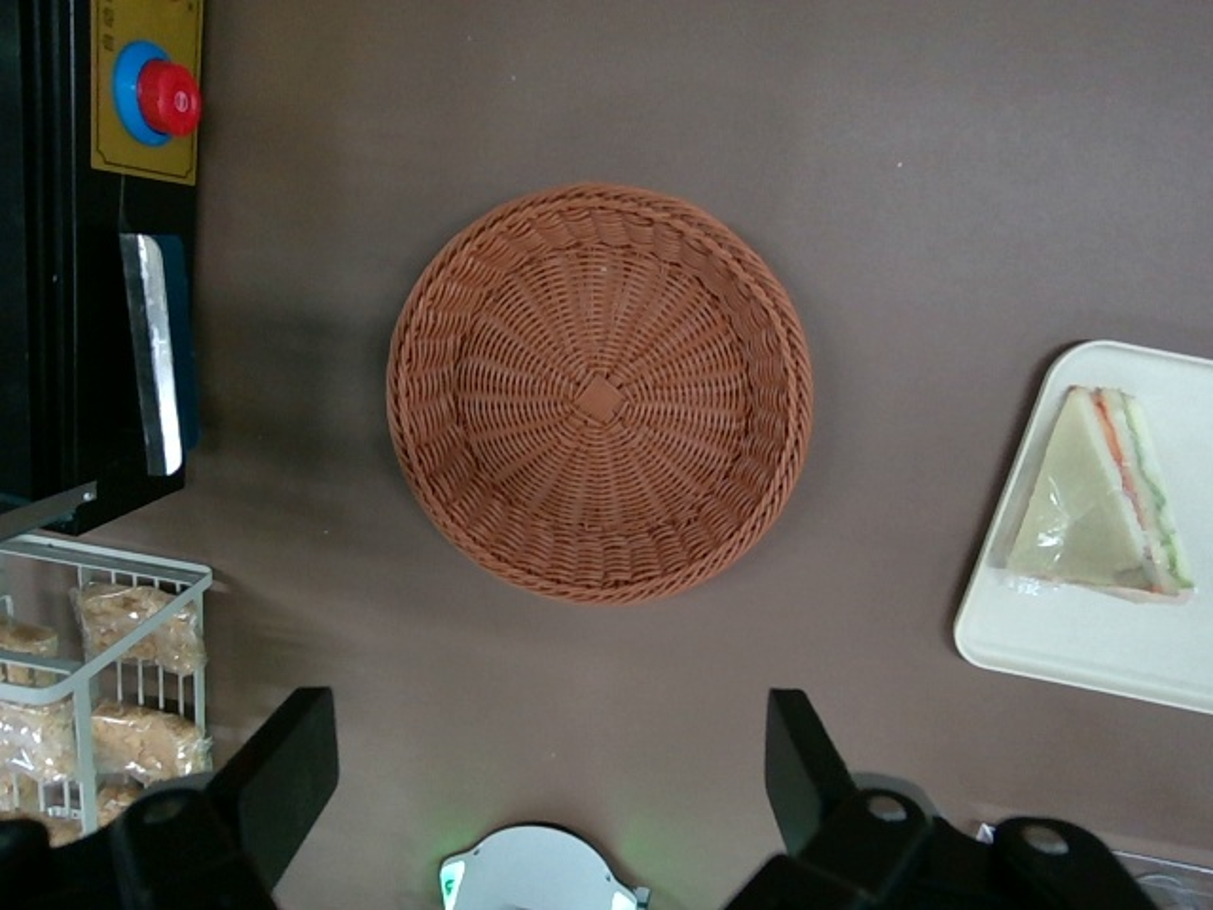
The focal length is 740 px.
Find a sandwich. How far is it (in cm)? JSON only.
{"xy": [1100, 501], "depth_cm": 54.4}
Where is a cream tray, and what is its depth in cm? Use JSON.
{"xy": [1081, 655], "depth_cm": 58.4}
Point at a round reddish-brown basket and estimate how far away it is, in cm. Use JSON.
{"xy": [601, 393], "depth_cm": 54.1}
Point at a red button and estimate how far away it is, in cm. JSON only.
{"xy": [167, 97], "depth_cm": 44.2}
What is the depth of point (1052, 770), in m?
0.62
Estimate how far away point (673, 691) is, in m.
0.63
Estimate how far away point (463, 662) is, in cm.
63.9
